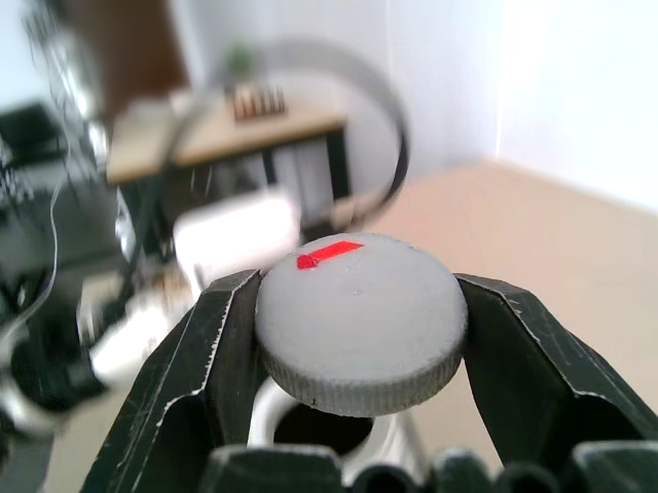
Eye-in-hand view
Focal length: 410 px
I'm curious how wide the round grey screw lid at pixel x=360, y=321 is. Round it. 4 cm
